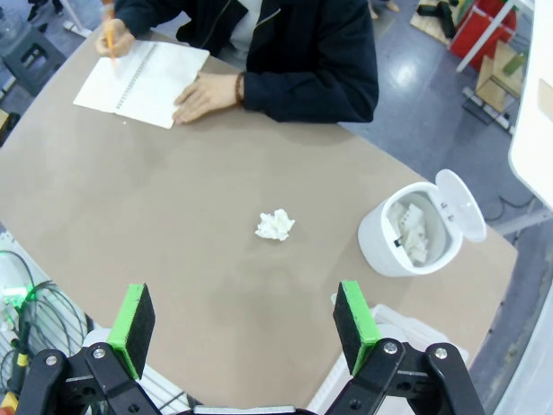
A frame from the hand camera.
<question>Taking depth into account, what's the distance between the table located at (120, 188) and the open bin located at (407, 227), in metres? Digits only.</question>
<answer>0.544</answer>
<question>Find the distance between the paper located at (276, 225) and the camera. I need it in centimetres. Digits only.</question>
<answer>58.7</answer>
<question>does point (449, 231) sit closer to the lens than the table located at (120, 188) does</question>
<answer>yes</answer>
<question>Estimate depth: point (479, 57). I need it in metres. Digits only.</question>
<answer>1.655</answer>
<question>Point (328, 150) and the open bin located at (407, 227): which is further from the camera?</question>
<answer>point (328, 150)</answer>
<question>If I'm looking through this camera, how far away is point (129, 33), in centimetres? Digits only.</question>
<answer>61.3</answer>
